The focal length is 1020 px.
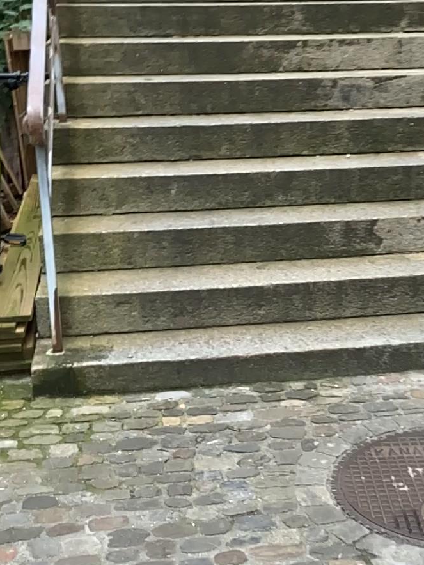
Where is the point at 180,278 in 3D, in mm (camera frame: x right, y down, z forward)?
(-125, -16, 4129)

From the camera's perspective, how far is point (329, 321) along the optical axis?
12.8ft

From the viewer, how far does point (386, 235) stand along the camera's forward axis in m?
4.35

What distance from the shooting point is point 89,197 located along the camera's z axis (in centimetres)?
448

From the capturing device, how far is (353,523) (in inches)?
110

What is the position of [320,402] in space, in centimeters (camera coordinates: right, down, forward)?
(38, 42, 354)

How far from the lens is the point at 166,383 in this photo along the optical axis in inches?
145

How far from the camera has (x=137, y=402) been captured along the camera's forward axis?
3.57 metres

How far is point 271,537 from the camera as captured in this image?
2.75m

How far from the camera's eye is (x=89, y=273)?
4.16m

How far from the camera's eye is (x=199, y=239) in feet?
14.1
